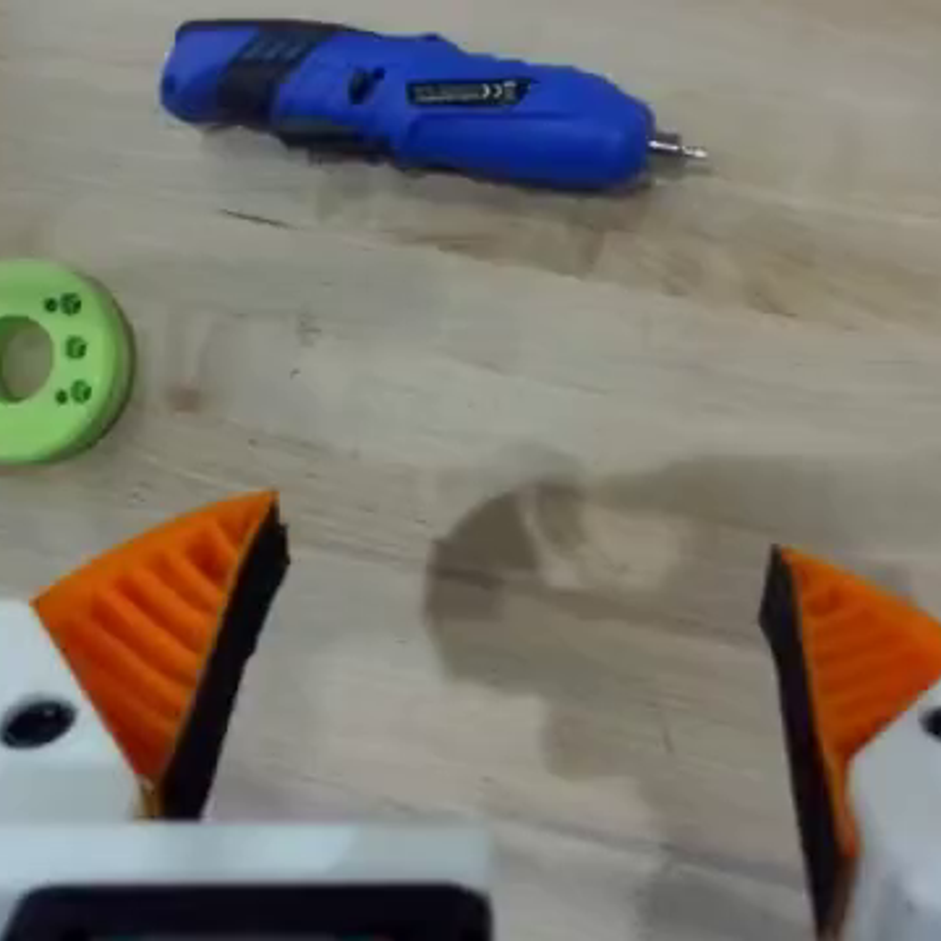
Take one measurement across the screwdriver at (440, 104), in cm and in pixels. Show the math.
Actual span ≈ 21.6 cm
Edge pixels: (165, 61), (677, 142)
Span in the image = sqrt((677 - 165)^2 + (142 - 61)^2) = 518 px
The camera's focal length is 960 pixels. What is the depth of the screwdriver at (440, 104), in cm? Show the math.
Depth = focal length * actual span / span in the image = 960 * 21.6 / 518 = 40.0 cm
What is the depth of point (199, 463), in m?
0.421
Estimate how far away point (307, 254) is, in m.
0.423
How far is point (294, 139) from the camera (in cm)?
41.3
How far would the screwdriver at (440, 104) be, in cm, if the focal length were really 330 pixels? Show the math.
Depth = focal length * actual span / span in the image = 330 * 21.6 / 518 = 13.8 cm
